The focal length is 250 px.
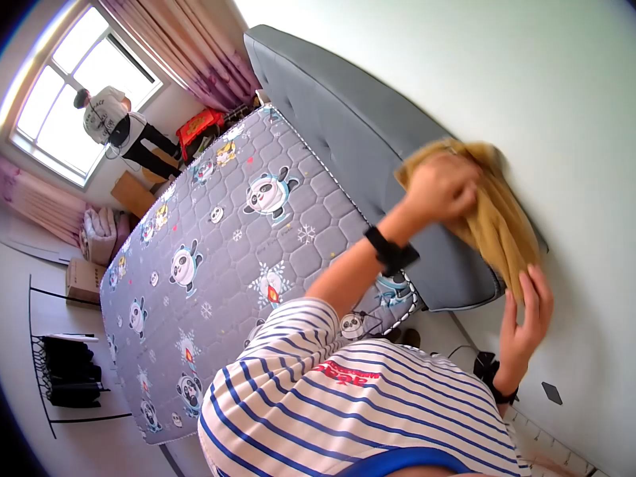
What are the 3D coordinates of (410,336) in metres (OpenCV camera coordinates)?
(0.496, 0.537, 1.192)

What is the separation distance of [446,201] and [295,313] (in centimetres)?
26.0

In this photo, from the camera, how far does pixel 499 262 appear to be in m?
0.252

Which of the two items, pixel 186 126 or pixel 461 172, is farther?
pixel 186 126

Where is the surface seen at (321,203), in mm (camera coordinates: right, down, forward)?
(14, -149, 1048)

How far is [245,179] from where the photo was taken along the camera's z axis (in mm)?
1251

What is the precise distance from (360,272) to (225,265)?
0.912 m

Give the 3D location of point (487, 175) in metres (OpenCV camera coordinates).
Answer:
(0.266, -0.108, 0.315)

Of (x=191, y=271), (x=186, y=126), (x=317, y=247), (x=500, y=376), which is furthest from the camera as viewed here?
(x=186, y=126)

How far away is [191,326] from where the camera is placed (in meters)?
1.110

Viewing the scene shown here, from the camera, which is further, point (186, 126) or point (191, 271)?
point (186, 126)

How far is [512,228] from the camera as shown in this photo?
0.892 ft

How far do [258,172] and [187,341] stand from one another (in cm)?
96.2

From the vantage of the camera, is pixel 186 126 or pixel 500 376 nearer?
pixel 500 376

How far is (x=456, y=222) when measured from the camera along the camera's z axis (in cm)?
32.2

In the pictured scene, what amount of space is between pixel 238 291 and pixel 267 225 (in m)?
0.329

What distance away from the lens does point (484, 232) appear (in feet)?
0.907

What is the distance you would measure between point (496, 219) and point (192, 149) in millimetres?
2406

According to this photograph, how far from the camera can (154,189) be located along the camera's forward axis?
2513 millimetres

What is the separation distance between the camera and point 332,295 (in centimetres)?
36.2

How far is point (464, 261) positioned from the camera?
354 millimetres

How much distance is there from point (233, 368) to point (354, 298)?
8.84 inches

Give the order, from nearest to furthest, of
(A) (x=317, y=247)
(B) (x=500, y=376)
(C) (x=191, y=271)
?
(B) (x=500, y=376)
(A) (x=317, y=247)
(C) (x=191, y=271)
